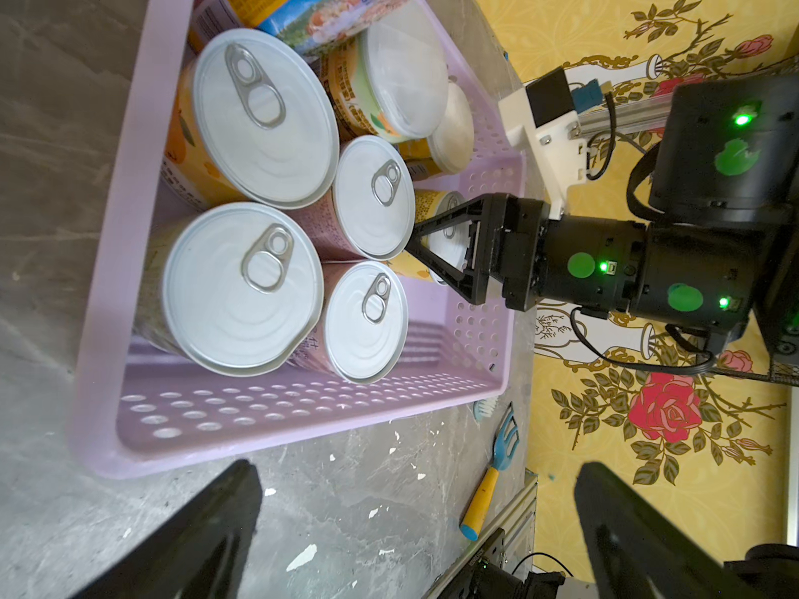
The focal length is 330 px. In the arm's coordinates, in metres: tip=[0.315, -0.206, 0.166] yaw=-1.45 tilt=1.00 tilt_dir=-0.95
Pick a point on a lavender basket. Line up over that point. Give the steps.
Lavender basket: pixel (103, 260)
Going straight down, the gripper lands at: (209, 388)
Gap right in the picture ≈ -0.048 m
Gap up in the picture ≈ 0.059 m
Picture right, in the arm's axes = (cos(yaw), sin(yaw)) = (cos(-1.45), sin(-1.45)) = (0.121, -0.993)
Picture up, in the arm's axes = (-sin(yaw), cos(yaw)) = (0.993, 0.121)
Move = gap right × picture right + gap up × picture up = -0.048 × (0.121, -0.993) + 0.059 × (0.993, 0.121) = (0.053, 0.055) m
Target = tip + move = (0.315, -0.206) + (0.053, 0.055) = (0.368, -0.151) m
Distance to move = √(0.053² + 0.055²) = 0.076 m
Lined up before moving (within 0.02 m)? 0.076 ≥ 0.02, so no
